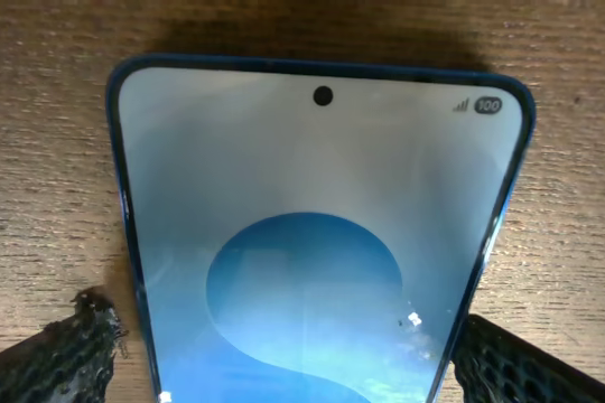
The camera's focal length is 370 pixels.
Compute the lateral displacement of the phone at x=313, y=191 from the center of the fingertips.
0.005 meters right
